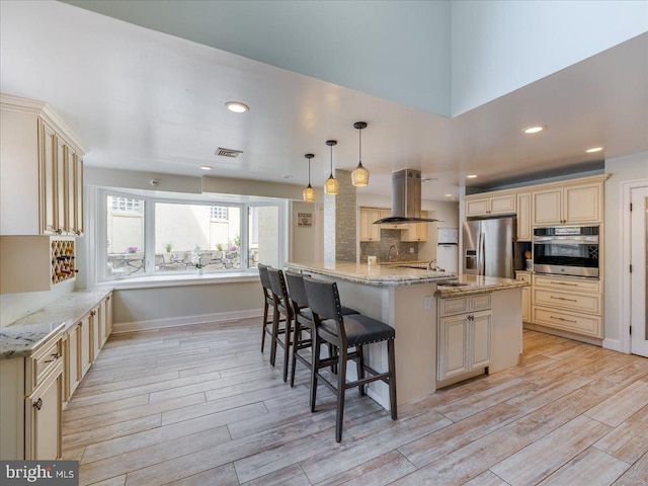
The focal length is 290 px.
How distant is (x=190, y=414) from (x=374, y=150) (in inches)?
120

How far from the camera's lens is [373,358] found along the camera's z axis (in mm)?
2557

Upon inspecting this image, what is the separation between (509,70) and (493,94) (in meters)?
0.16

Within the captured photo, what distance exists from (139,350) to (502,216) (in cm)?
577

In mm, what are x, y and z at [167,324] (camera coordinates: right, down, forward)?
(-2483, 1294, 4598)

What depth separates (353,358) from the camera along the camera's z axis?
239 cm

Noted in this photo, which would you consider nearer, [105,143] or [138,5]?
[138,5]

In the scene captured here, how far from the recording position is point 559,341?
3.92 meters

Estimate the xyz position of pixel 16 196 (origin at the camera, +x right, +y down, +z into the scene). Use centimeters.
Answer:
(-216, -32, 203)

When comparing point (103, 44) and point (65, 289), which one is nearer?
point (103, 44)

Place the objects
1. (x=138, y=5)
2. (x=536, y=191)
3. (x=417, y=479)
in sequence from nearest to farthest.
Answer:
(x=138, y=5) < (x=417, y=479) < (x=536, y=191)

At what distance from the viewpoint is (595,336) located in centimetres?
372

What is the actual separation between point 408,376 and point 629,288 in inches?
126

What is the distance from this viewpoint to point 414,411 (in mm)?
2318

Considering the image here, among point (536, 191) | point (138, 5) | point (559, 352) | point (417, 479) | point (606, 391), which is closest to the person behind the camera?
point (138, 5)

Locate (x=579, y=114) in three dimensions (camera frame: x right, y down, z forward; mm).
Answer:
(2107, -1055, 2387)

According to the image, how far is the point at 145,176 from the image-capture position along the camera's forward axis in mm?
4367

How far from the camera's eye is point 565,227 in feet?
13.2

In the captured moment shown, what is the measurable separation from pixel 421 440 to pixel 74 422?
253cm

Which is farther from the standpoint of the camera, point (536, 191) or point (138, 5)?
point (536, 191)

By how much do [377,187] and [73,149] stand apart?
4449 mm

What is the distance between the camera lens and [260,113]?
230 centimetres

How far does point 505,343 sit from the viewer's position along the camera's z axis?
120 inches
